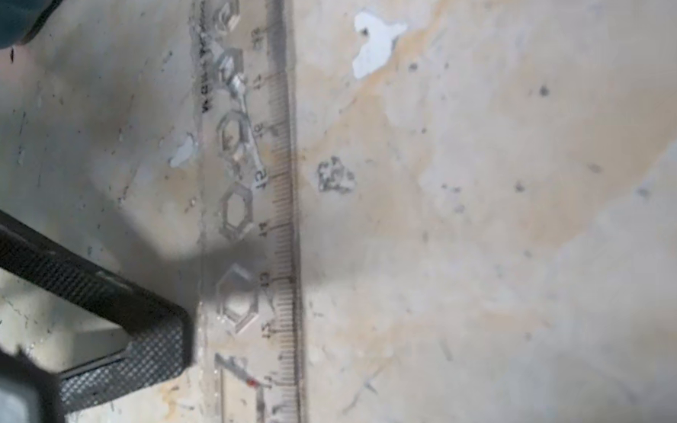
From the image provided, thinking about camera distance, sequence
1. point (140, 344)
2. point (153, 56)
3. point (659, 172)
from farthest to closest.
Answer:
point (153, 56)
point (140, 344)
point (659, 172)

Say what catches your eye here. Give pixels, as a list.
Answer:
- clear straight ruler (252, 203)

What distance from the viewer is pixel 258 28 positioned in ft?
0.390

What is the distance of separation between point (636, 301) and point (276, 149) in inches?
2.75

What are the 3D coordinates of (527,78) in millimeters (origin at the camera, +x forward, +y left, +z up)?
(82, -27, 17)

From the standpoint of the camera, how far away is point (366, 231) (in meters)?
0.094

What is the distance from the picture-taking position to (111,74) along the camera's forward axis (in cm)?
15.6

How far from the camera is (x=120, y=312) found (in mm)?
113

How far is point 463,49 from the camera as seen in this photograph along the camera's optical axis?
0.089 meters

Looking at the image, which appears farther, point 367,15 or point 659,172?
point 367,15

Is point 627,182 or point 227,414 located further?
point 227,414

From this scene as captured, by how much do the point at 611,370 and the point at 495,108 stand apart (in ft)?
0.127

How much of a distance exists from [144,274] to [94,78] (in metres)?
0.067

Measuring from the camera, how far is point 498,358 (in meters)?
0.077

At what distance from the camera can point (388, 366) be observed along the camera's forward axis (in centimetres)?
8.7

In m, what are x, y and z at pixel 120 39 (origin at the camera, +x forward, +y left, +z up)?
(0.155, 0.066, 0.047)

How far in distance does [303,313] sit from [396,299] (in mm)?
21

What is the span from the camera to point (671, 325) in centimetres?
6.6
